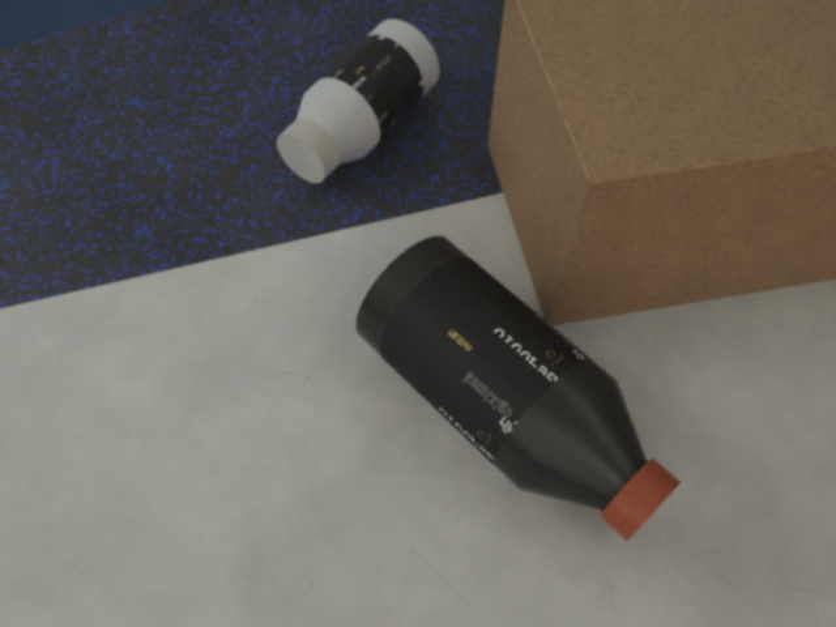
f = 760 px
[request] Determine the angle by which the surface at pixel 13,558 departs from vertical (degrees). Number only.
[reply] 90
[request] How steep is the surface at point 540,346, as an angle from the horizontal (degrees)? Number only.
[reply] 15
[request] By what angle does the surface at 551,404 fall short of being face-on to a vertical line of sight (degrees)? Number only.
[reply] 15
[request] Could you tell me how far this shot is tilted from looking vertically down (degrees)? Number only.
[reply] 31
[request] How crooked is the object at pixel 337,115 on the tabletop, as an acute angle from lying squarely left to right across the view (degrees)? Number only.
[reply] 56
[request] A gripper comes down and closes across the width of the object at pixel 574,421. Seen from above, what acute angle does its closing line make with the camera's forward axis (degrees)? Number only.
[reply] 47
